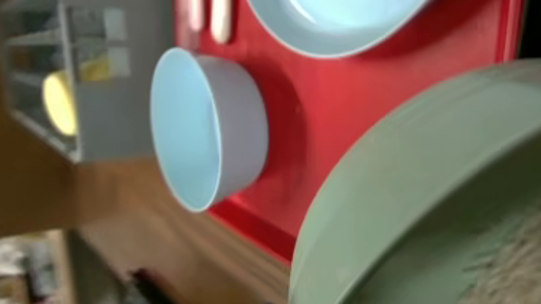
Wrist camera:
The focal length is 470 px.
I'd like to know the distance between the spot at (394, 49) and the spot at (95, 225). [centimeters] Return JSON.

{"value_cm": 75.2}

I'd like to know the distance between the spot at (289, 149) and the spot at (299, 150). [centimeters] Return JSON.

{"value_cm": 1.1}

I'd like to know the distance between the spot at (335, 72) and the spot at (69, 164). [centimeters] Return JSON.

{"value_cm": 83.2}

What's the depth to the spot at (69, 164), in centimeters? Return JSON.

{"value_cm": 96.7}

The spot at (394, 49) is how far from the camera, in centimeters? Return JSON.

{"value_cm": 22.9}

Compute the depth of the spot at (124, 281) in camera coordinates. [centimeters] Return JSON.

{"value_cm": 73.7}

